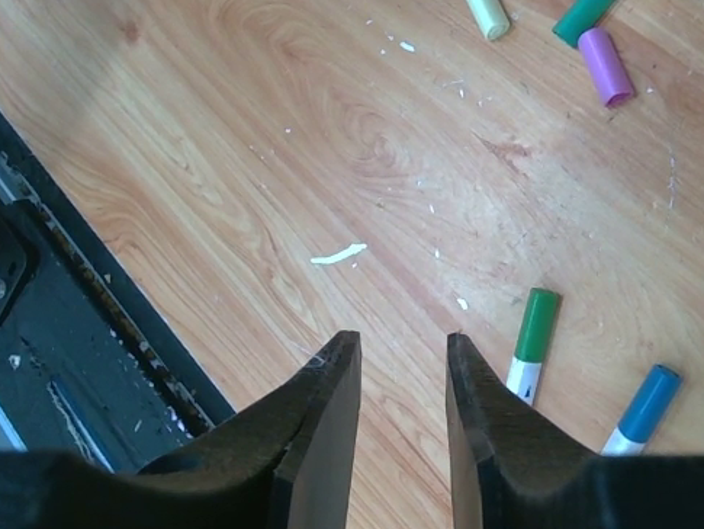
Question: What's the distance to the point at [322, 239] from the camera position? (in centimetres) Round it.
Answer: 32

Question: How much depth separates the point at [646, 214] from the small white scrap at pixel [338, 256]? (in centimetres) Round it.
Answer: 8

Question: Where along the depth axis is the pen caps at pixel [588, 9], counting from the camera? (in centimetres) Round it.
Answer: 24

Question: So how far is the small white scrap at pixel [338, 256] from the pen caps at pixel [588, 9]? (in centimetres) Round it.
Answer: 16

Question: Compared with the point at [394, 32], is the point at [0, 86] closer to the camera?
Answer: no

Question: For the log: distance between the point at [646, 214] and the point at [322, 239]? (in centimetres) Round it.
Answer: 16

